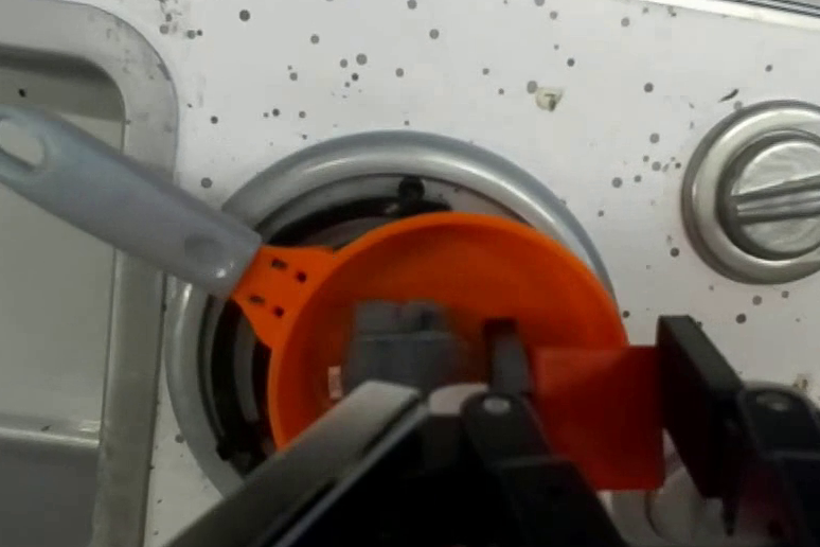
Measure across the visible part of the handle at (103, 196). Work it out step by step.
Real size ~ 1.9 cm
Opposite edges: (84, 230), (126, 157)
Size in the image = sqrt((126 - 84)**2 + (230 - 157)**2) = 84 px
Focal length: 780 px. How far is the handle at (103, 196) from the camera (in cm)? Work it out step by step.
Distance from the camera = focal length * real size / size in the image = 780 * 1.9 / 84 = 17.6 cm
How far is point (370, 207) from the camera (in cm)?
21.7
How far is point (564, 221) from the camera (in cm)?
22.1
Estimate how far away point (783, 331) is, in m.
0.236
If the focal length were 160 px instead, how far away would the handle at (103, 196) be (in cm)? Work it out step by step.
Distance from the camera = focal length * real size / size in the image = 160 * 1.9 / 84 = 3.6 cm
